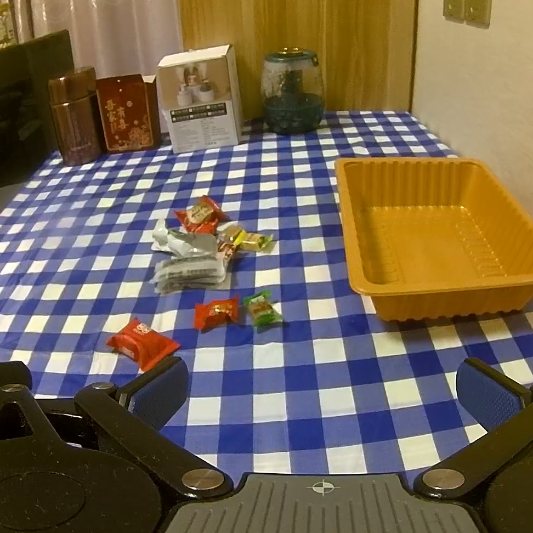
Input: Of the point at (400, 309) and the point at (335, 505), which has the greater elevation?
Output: point at (335, 505)
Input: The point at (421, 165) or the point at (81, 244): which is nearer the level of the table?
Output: point at (81, 244)
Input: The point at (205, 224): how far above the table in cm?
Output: 1.6
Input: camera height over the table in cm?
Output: 28.4
